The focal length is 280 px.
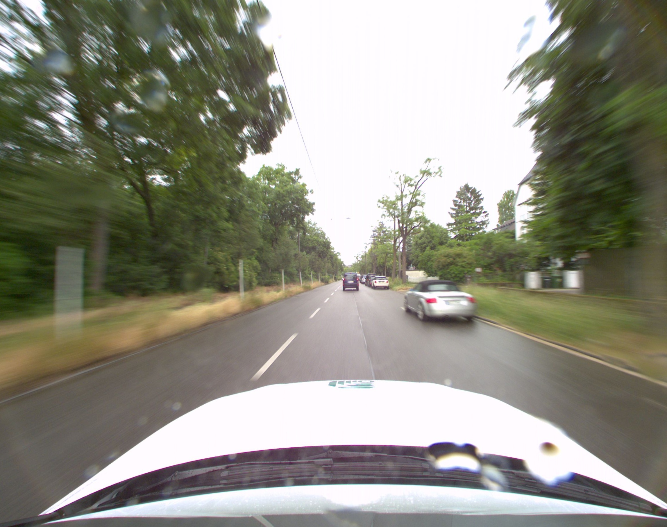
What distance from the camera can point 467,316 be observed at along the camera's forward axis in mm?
9073

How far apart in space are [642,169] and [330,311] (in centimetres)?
971

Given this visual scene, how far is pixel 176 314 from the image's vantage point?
8412 mm

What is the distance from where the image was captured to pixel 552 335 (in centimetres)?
605

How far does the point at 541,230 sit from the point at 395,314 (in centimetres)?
847

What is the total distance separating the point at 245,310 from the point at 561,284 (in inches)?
894

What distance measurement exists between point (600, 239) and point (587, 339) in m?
5.75

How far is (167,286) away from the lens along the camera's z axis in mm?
21570

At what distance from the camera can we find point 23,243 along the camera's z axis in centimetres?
1460

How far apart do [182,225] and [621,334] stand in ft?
79.8

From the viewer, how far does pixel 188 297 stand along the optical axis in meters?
17.4

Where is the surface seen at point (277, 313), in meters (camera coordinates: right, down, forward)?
(-2.34, 2.12, 11.97)

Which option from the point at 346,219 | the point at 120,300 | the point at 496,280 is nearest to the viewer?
the point at 120,300

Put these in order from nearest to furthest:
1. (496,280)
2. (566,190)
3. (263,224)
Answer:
(566,190)
(496,280)
(263,224)

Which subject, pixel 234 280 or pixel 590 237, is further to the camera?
pixel 234 280

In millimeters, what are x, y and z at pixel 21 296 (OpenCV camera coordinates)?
(-13239, 1431, 12652)

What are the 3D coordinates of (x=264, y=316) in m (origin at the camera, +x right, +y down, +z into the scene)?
(-2.71, 2.11, 11.32)

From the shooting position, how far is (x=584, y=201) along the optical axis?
9.17 metres

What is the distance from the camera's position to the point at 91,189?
5697 millimetres

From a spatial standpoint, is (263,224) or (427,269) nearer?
(427,269)

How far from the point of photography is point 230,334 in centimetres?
800

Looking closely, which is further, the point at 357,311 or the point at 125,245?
the point at 125,245

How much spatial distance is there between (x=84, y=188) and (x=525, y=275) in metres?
24.8
